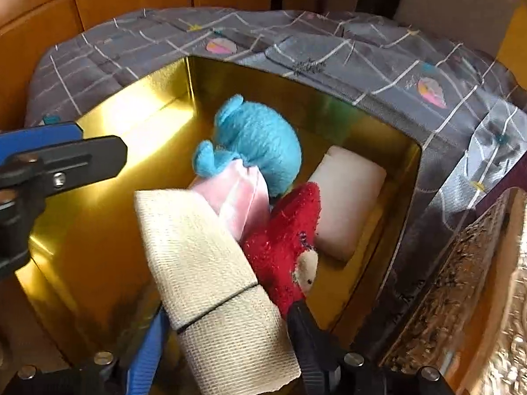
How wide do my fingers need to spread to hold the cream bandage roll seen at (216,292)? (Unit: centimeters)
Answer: 4.2 centimeters
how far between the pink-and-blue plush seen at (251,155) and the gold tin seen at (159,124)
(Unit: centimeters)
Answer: 15.6 centimeters
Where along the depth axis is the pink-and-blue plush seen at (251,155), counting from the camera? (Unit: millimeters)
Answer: 176 millimeters
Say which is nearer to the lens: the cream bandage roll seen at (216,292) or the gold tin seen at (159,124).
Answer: the cream bandage roll
